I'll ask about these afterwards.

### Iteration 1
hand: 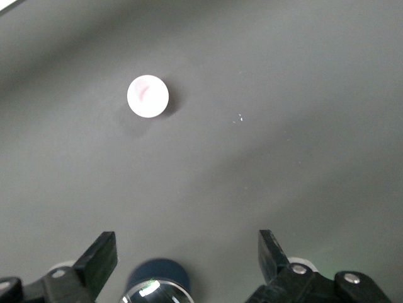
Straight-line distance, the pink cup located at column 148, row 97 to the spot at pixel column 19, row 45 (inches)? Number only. 10.8

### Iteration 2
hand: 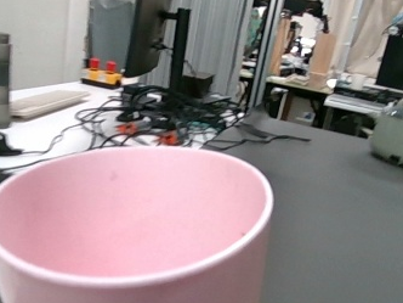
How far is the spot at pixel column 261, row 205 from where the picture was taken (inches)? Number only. 4.9

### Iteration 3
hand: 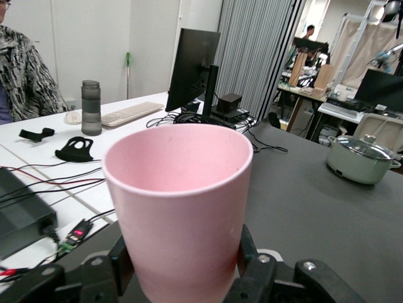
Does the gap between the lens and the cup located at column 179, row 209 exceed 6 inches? no
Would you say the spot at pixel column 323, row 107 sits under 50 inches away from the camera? no
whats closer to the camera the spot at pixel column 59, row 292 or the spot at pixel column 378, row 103 spot at pixel column 59, row 292
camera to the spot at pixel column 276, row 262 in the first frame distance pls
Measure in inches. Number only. 4.6
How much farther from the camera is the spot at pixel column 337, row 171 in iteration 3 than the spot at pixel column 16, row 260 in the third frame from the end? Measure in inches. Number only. 20.7
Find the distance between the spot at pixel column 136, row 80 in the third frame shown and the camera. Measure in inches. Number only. 105.6
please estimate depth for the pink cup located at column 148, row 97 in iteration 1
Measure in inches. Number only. 21.1
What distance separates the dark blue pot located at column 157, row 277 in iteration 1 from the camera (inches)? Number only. 21.3
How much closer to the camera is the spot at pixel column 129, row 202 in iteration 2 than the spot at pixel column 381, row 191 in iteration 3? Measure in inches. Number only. 35.3
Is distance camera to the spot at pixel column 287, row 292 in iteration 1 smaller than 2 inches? no
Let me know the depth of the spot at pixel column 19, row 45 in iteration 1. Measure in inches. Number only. 19.4
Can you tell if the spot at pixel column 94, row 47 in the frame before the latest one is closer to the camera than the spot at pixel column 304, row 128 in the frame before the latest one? no
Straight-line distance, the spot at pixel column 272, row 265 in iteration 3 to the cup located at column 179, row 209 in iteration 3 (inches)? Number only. 2.1
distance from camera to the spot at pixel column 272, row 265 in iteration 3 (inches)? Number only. 4.3
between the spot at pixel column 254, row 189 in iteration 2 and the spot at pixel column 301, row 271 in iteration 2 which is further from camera spot at pixel column 301, row 271 in iteration 2
